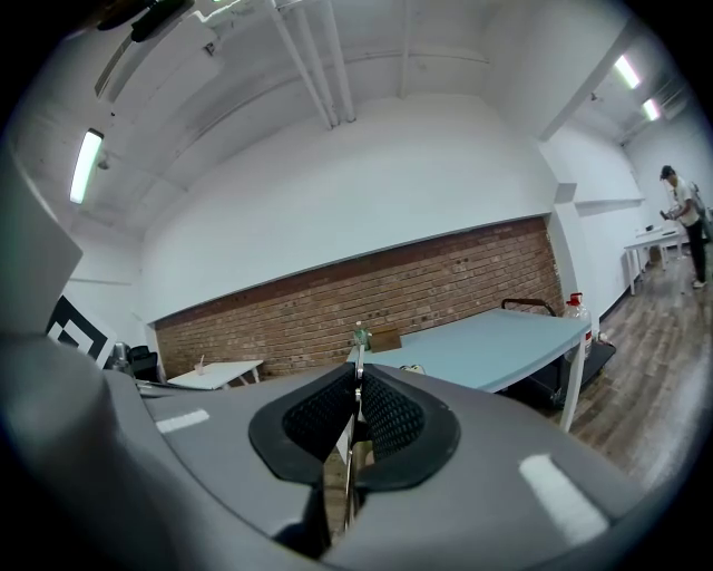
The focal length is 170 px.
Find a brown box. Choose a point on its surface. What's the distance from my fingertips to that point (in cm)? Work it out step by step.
Where the fingertips would meet: at (347, 361), depth ≈ 10.7 cm
Brown box: at (384, 338), depth ≈ 99.4 cm
Forward = object depth - fingertip depth = 99.4 - 10.7 = 88.7 cm
Right of the fingertips ≈ 17.6 cm
Down from the fingertips ≈ 29.4 cm
Distance = √(forward² + right² + down²) = √(88.7² + 17.6² + 29.4²) = 95.1 cm
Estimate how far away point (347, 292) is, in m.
1.30
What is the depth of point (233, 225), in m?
1.35
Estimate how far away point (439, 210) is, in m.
1.10
